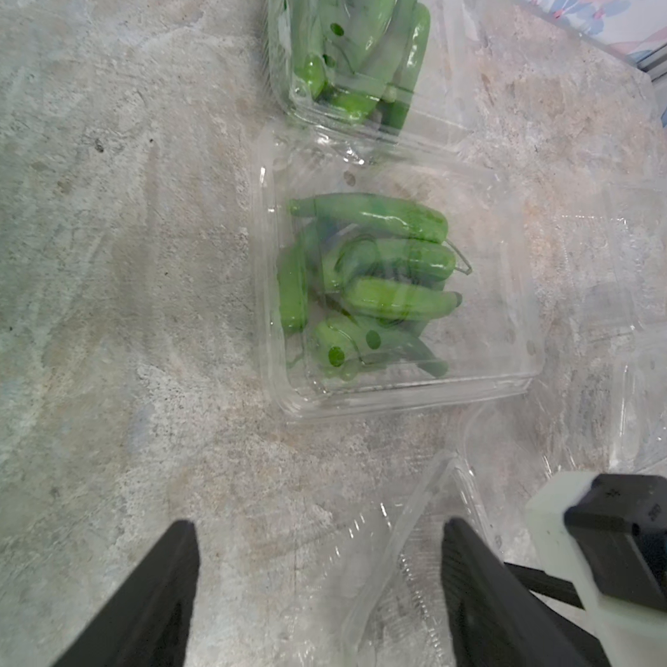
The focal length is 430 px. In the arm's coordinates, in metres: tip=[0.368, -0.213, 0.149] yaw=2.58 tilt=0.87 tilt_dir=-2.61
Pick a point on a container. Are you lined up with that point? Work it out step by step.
Container: at (485, 342)
Spot straight below the gripper: (190, 475)
Gap right in the image ≈ 0.213 m
Gap up in the image ≈ 0.078 m
Image right, in the arm's axes = (cos(yaw), sin(yaw)) = (cos(2.58), sin(2.58)) = (-0.846, 0.533)
Image up, in the arm's axes = (-sin(yaw), cos(yaw)) = (-0.533, -0.846)
Move = gap right × image right + gap up × image up = 0.213 × (-0.846, 0.533) + 0.078 × (-0.533, -0.846) = (-0.222, 0.048) m
Goal = tip + move = (0.368, -0.213) + (-0.222, 0.048) = (0.146, -0.165) m
Length of the move = √((-0.222)² + 0.048²) = 0.227 m
Lined up (within 0.02 m)? 0.227 ≥ 0.02, so no
